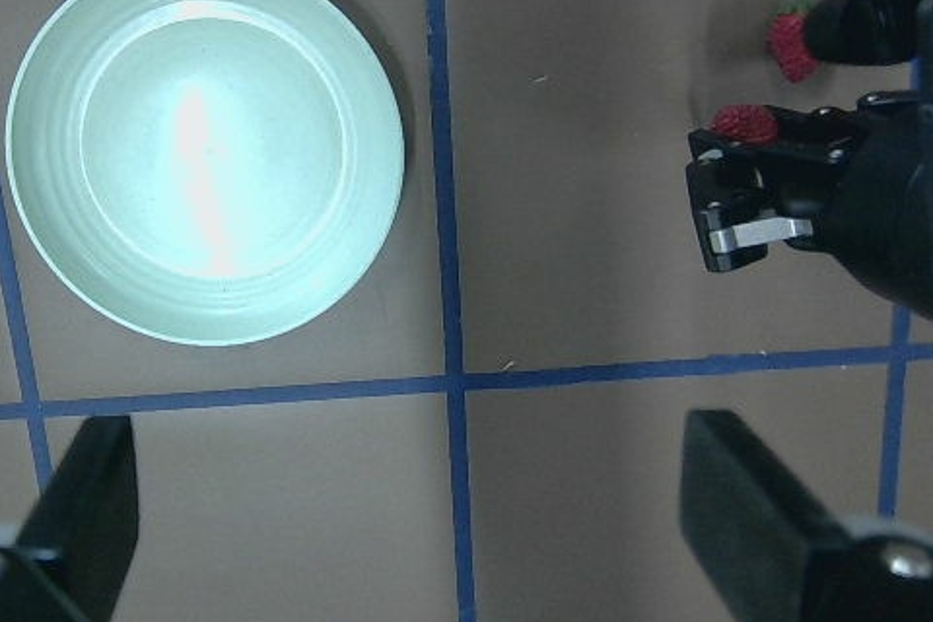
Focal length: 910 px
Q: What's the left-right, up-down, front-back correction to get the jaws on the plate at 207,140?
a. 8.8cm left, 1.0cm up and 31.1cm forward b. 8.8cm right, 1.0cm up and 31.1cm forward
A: a.
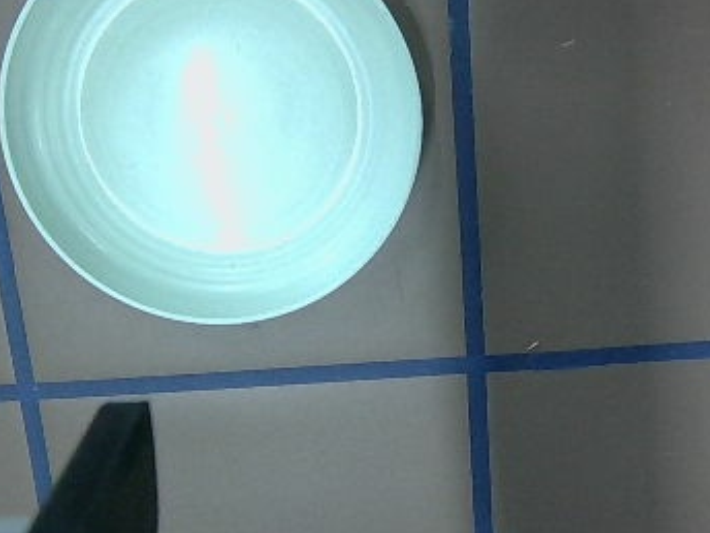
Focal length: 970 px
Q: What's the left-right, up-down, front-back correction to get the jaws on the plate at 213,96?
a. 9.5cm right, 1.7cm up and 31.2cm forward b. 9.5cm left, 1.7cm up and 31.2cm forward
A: b.
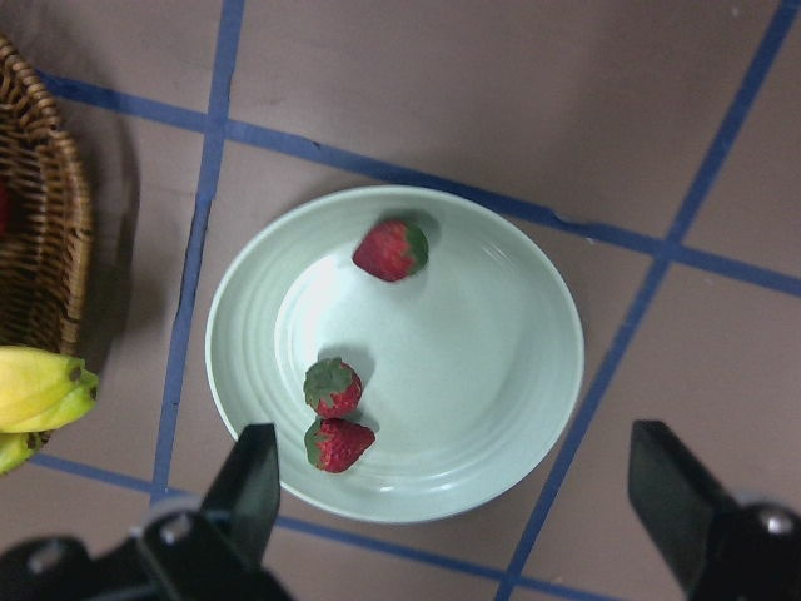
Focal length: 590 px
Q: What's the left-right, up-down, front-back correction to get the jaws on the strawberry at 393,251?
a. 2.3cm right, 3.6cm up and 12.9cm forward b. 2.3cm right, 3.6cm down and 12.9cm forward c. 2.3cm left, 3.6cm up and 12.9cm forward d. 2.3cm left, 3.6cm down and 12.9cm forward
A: c.
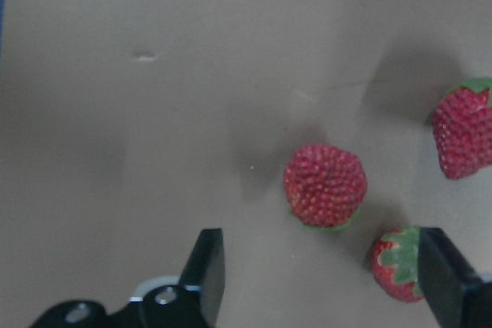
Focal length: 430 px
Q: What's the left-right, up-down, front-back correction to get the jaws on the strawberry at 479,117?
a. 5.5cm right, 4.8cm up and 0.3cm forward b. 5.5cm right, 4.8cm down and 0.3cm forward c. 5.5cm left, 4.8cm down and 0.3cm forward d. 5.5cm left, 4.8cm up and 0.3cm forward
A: a.
